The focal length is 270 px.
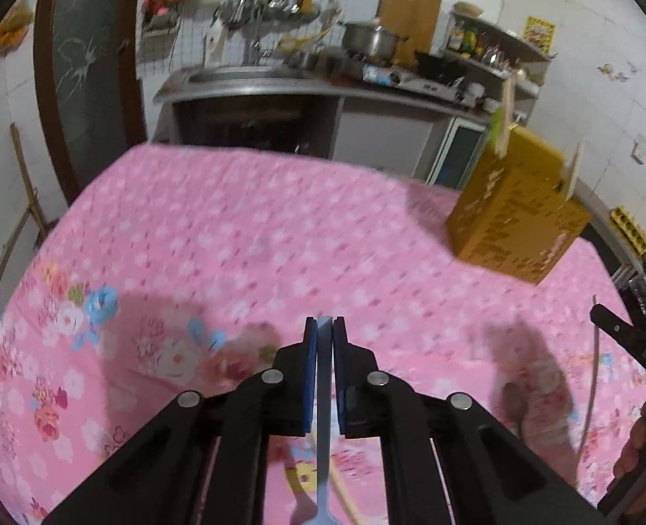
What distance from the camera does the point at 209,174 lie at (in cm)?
31.9

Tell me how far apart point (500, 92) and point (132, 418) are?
2271 mm

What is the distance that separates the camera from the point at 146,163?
316mm

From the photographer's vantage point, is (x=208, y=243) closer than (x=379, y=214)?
Yes

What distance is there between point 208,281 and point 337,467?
6.92 inches

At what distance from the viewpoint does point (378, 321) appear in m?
0.217

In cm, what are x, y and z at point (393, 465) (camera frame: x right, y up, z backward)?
(1.4, -4.2, -4.2)

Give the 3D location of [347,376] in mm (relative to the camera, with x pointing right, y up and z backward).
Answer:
(7, -34, -75)

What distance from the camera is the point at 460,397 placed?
5.9 centimetres

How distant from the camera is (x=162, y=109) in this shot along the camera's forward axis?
0.999 meters

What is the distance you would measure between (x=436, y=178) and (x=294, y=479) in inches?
58.19

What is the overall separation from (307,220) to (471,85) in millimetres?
1886

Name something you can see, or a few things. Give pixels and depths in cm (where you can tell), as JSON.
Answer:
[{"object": "light blue spoon", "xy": [323, 496]}, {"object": "pink floral tablecloth", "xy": [220, 244], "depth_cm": 24.3}, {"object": "wooden chopstick", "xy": [350, 508]}, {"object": "dark door", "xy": [89, 69]}]

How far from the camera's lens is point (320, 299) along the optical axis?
222 millimetres

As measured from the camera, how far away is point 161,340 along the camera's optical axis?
6.66 inches

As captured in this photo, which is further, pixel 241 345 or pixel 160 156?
pixel 160 156

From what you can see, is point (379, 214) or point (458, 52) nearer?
point (379, 214)

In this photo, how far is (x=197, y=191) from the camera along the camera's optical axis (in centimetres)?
29.2
